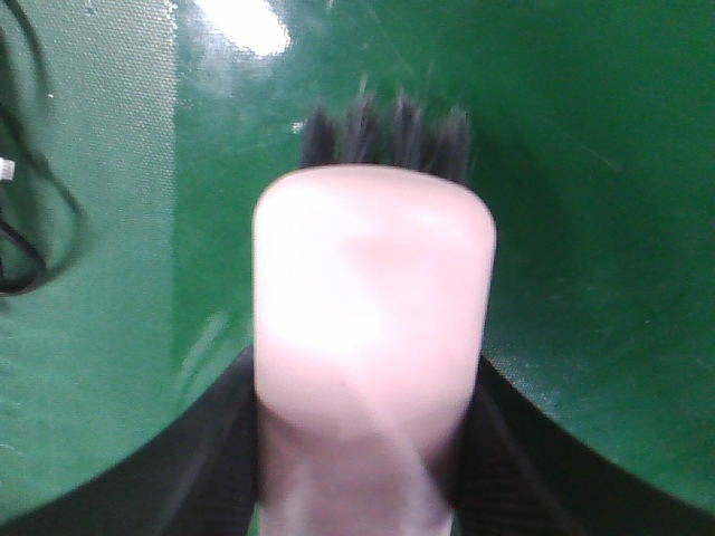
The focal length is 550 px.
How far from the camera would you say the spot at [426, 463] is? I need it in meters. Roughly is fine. I'd say 0.10 meters.
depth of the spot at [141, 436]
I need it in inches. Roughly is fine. Roughly 9 inches.
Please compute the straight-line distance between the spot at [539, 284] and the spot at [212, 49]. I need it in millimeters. I'd say 128 millimeters.
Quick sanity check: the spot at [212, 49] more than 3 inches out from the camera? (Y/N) Y
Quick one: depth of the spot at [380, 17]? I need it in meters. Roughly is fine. 0.16 meters.
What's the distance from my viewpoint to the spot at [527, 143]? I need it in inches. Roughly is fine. 7 inches, roughly.
